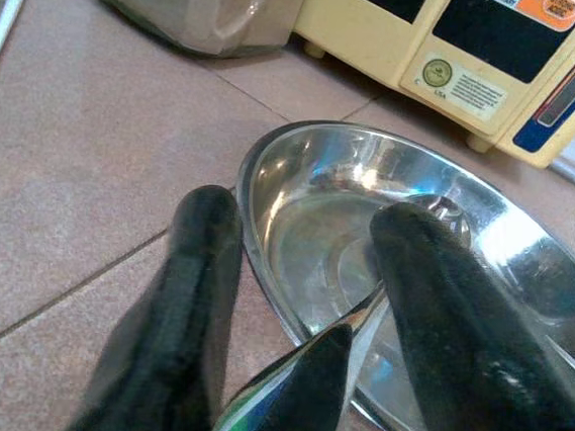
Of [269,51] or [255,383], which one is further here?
[269,51]

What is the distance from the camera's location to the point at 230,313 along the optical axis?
0.086 meters

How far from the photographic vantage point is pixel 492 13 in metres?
0.250

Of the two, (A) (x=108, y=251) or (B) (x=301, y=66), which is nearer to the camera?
(A) (x=108, y=251)

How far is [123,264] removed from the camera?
13.2 cm

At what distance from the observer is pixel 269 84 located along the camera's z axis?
27.0 cm

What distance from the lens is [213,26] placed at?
0.759 feet

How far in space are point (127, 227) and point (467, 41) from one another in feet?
0.795

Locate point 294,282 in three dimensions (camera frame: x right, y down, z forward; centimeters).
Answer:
(0.3, 2.7, 16.5)

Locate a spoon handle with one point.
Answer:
(290, 399)

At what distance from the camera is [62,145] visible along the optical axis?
0.158 metres

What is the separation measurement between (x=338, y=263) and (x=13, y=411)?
0.414 ft

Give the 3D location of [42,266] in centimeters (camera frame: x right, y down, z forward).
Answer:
(-7.3, 1.5, 12.1)

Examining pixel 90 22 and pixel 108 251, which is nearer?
pixel 108 251

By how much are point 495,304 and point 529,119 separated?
0.257m

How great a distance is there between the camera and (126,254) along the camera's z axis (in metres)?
0.135

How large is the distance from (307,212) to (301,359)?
0.125 m

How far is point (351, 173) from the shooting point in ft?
0.711
